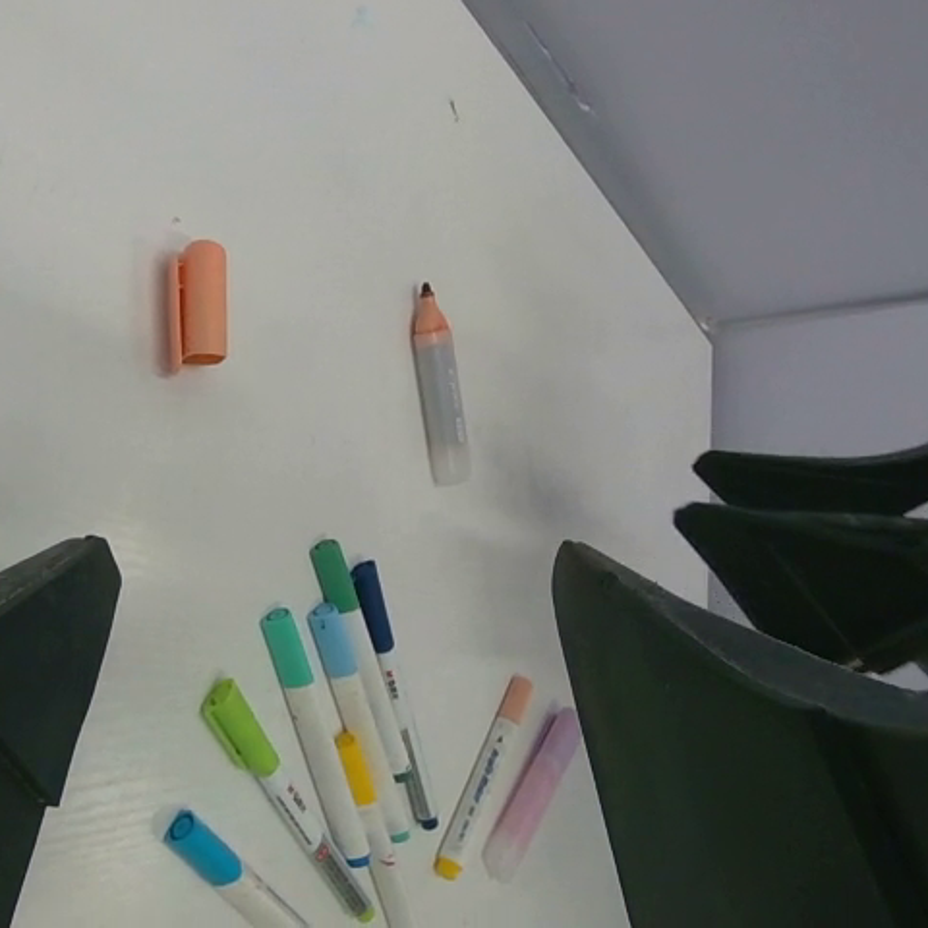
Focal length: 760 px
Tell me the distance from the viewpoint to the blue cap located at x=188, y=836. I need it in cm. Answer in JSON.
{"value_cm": 25.2}

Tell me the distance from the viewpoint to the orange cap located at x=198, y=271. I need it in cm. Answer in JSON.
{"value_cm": 25.1}

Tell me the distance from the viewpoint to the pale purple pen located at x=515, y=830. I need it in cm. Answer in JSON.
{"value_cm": 43.0}

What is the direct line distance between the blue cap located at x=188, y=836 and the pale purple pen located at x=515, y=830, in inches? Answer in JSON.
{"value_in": 9.7}

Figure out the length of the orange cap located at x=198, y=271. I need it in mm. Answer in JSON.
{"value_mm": 40}

